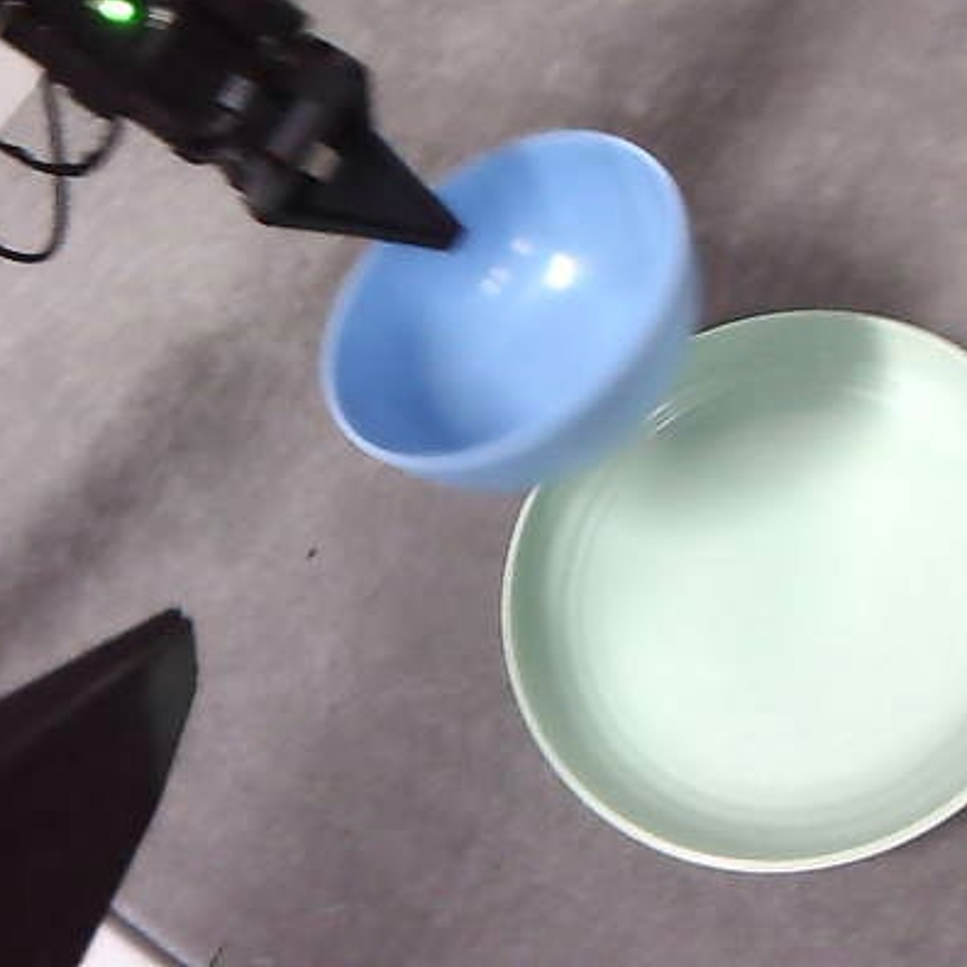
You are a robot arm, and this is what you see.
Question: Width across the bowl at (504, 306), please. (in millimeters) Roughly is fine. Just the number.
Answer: 133

